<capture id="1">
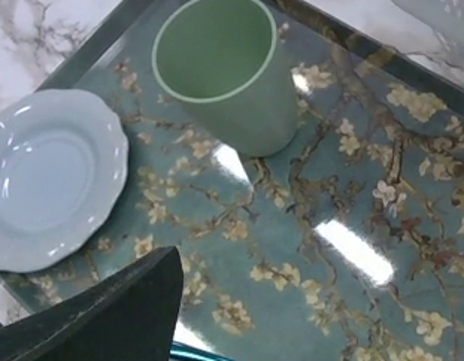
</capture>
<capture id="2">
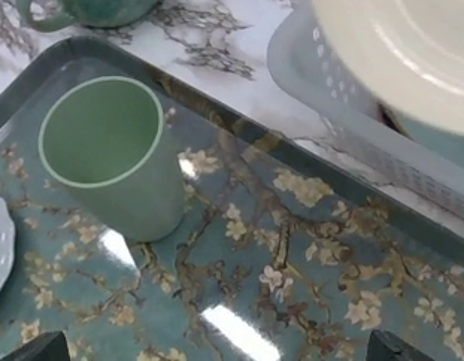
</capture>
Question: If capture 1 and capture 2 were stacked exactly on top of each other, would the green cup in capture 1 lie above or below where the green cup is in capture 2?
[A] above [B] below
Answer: A

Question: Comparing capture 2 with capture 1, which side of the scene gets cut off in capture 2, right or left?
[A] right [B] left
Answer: B

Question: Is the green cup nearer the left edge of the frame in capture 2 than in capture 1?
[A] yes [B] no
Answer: A

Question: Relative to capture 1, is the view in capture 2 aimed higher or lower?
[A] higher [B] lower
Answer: A

